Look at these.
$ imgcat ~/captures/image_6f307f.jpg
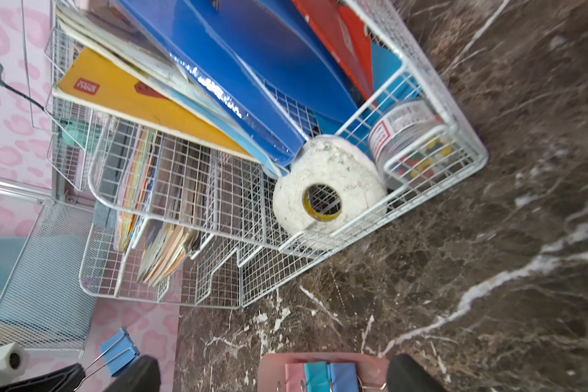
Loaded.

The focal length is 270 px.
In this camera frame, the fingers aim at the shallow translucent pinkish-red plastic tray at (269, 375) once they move down.
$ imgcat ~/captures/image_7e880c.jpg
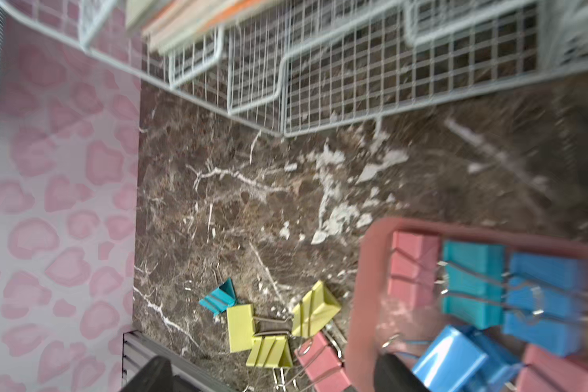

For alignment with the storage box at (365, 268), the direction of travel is right.
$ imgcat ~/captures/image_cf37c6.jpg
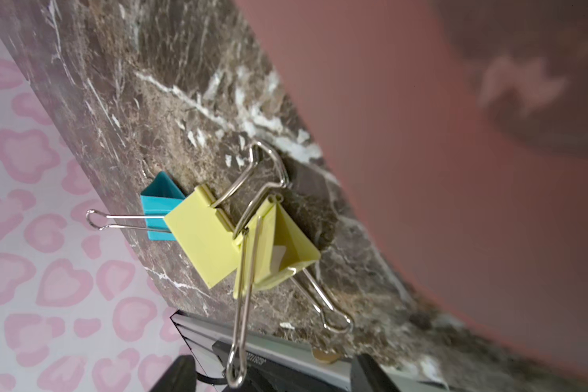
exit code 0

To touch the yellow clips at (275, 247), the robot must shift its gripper 0.2 centimetres to the right, 3.0 centimetres up and 2.8 centimetres forward.
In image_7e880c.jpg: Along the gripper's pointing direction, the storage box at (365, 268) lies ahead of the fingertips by 13.8 centimetres.
